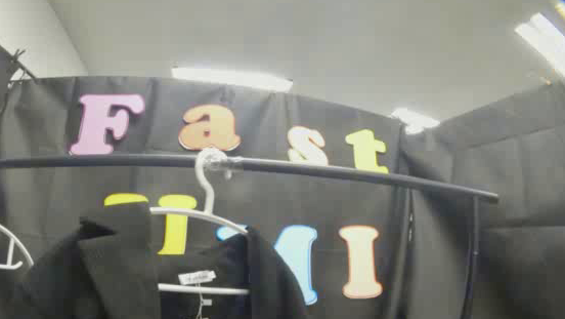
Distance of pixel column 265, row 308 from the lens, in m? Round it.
I'd estimate 0.38 meters.
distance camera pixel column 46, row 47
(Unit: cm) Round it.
It's about 211 centimeters away.
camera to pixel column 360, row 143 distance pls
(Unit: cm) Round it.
It's 128 centimeters away.
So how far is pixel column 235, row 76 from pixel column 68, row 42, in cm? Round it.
It's about 175 centimeters.
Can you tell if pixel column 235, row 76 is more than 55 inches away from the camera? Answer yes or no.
Yes.
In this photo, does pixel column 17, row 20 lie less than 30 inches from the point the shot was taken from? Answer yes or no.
No.
